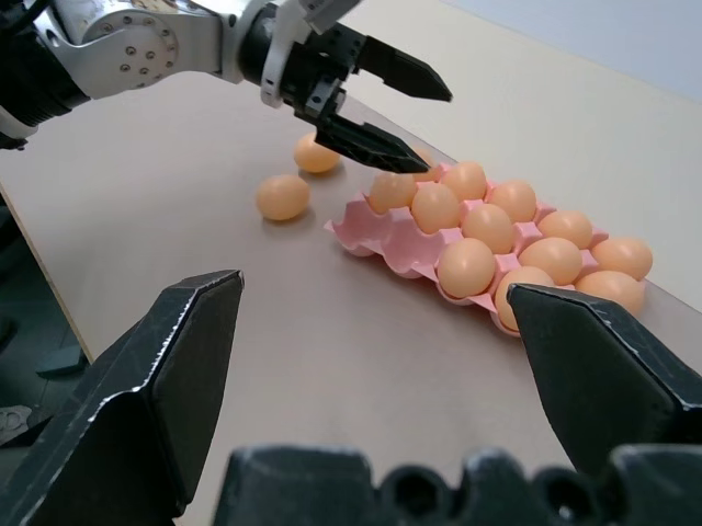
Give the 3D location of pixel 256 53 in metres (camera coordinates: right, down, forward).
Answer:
(-0.057, -0.134, 0.279)

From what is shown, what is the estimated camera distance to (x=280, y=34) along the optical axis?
25.4 cm

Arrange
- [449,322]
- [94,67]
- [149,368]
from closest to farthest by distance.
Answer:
1. [149,368]
2. [94,67]
3. [449,322]

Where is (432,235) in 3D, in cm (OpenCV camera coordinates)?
(6.9, -2.1, 34.2)

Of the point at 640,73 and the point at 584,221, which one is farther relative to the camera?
the point at 640,73

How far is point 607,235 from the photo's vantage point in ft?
1.14

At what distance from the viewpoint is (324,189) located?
1.366ft

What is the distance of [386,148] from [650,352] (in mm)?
239

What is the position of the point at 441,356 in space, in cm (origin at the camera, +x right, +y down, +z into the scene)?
(6.7, 6.6, 30.0)

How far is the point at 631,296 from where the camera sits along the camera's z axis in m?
0.29

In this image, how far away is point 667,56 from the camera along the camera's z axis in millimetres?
596

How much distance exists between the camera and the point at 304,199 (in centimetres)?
37.5

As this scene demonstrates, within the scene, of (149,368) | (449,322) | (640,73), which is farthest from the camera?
(640,73)

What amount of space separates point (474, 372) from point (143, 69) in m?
0.29

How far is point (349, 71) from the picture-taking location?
0.915ft

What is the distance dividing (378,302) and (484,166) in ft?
0.73

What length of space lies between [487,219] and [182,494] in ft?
0.99

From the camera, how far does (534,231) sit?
1.119ft

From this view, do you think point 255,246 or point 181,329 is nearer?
point 181,329

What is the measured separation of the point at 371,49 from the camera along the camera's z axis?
306mm

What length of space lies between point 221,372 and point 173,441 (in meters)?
0.02

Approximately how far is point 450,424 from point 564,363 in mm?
204

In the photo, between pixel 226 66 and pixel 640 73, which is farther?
pixel 640 73
